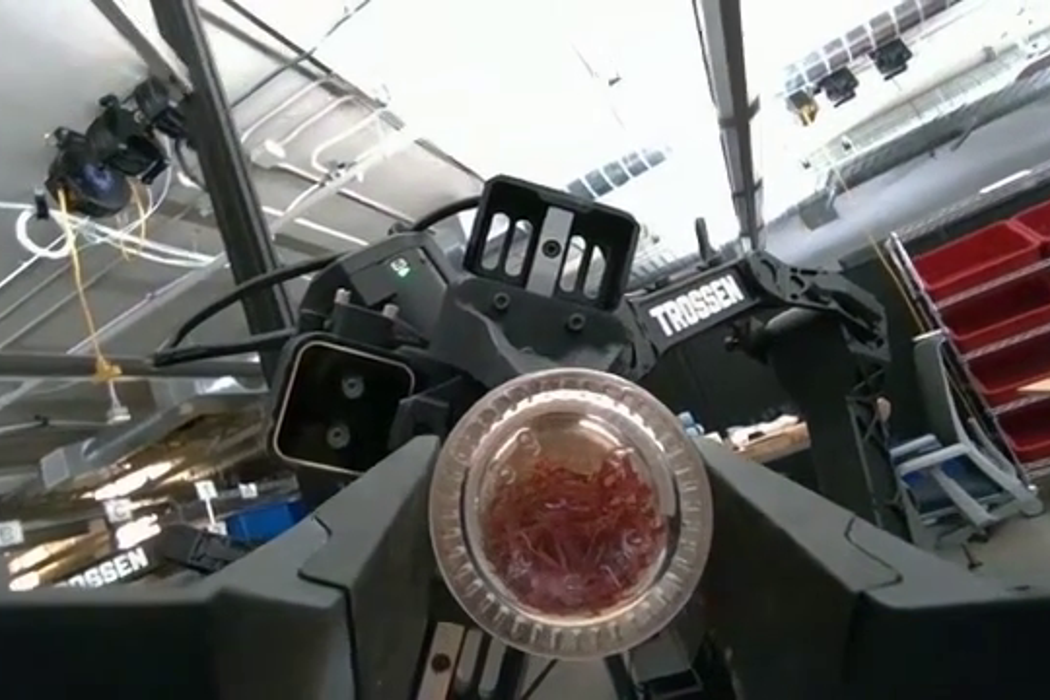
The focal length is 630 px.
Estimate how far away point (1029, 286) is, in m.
3.479
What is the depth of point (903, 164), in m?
4.279
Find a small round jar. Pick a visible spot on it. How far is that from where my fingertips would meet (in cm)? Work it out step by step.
Where the fingertips would meet: at (563, 460), depth: about 10.9 cm
Small round jar: at (570, 489), depth: about 9.0 cm
Ahead = object depth - fingertip depth = 9.0 - 10.9 = -1.9 cm
Right of the fingertips: about -0.1 cm
Down from the fingertips: about 0.1 cm
Distance = sqrt(ahead^2 + right^2 + down^2) = sqrt((-1.9)^2 + (-0.1)^2 + 0.1^2) = 1.9 cm
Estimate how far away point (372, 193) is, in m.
3.927
